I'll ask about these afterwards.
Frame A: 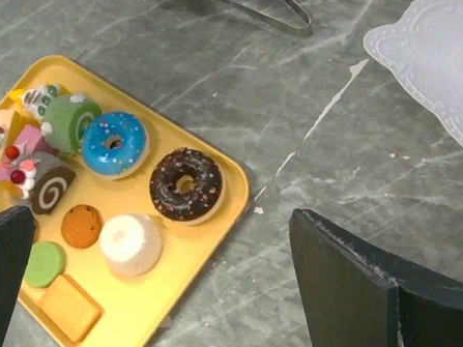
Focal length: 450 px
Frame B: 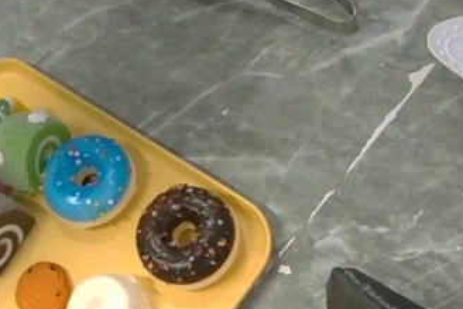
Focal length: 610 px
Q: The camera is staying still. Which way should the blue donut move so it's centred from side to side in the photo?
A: right
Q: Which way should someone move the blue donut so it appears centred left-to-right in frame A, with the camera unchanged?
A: right
